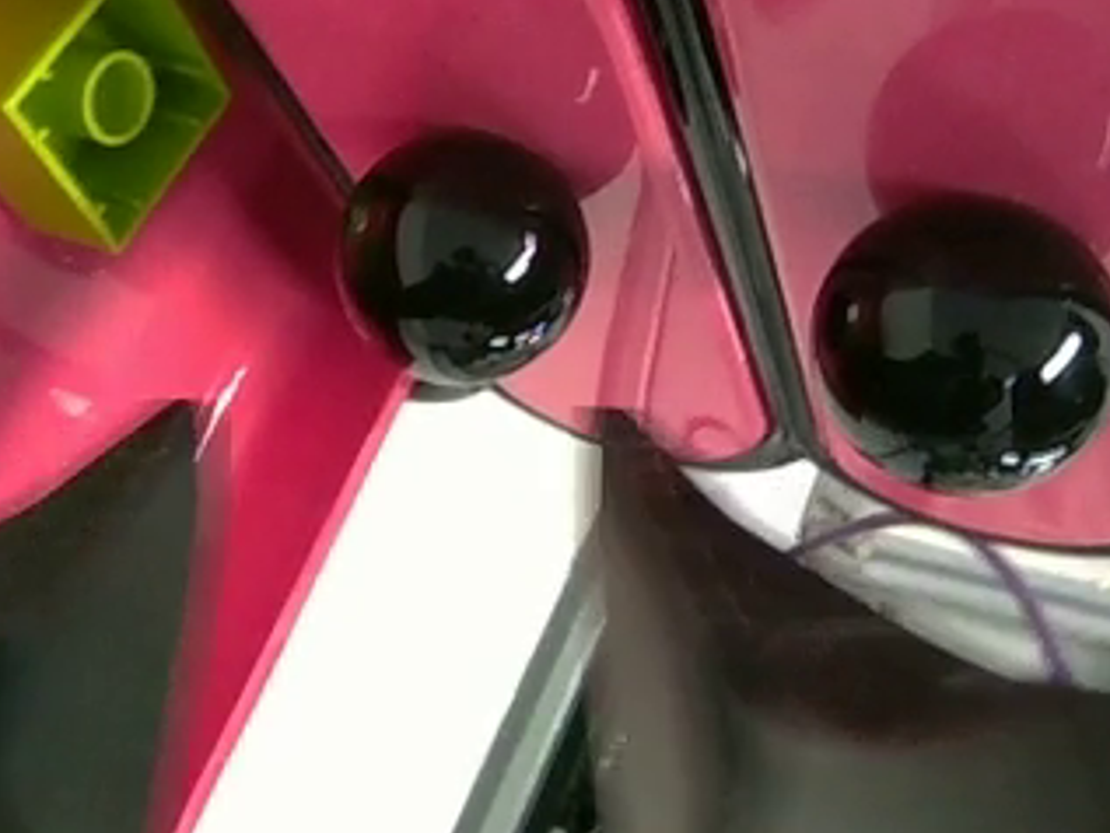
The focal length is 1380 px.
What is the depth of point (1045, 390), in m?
0.135
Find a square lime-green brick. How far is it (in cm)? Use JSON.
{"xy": [75, 89], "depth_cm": 18.7}
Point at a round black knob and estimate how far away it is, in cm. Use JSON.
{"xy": [964, 320], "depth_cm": 13.4}
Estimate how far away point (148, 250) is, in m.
0.240
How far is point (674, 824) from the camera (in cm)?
8.1
